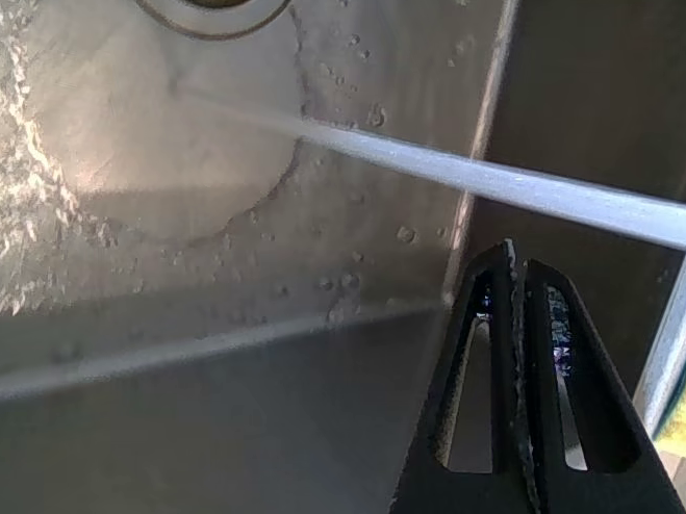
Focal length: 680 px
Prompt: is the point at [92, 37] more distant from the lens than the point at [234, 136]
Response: no

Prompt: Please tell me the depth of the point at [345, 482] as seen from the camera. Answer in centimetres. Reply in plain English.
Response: The camera's distance to the point at [345, 482] comes out to 40.6 centimeters.

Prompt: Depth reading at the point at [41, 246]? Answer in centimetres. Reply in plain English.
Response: The z-distance from the camera to the point at [41, 246] is 39.8 centimeters.

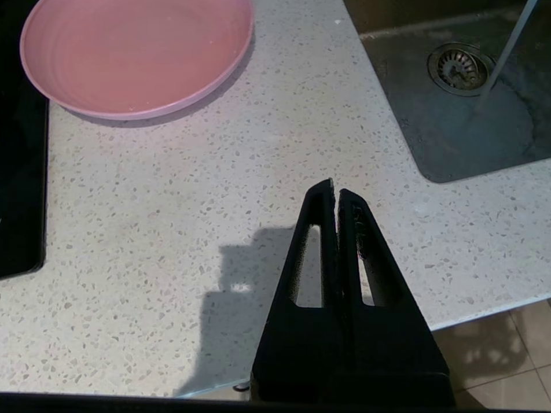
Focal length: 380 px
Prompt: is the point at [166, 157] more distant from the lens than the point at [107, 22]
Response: no

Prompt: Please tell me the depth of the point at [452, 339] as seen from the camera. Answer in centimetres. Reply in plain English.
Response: The camera's distance to the point at [452, 339] comes out to 94.2 centimeters.

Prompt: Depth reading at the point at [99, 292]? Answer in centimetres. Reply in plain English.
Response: The z-distance from the camera to the point at [99, 292] is 25.3 centimeters.

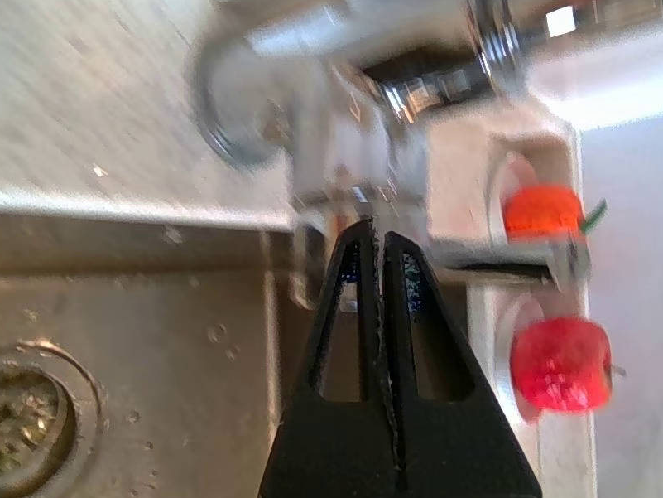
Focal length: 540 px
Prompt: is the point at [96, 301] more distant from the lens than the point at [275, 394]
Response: no

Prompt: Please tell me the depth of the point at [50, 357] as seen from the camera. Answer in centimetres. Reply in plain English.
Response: The camera's distance to the point at [50, 357] comes out to 35.8 centimeters.

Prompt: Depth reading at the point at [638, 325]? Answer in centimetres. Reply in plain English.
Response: The z-distance from the camera to the point at [638, 325] is 46.9 centimeters.

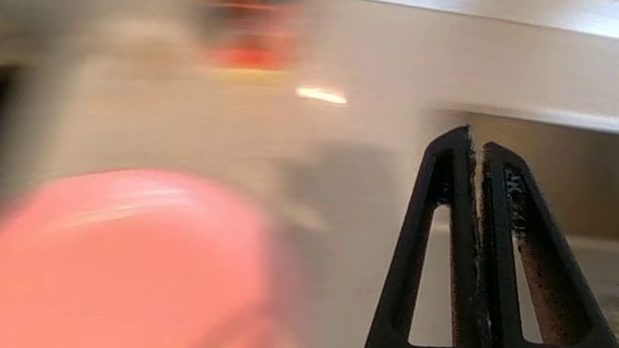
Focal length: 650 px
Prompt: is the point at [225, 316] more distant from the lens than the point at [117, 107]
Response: no

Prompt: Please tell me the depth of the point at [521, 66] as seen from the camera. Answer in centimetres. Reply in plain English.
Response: The camera's distance to the point at [521, 66] comes out to 53.6 centimeters.

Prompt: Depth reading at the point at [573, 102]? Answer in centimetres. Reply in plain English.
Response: The z-distance from the camera to the point at [573, 102] is 52.4 centimeters.

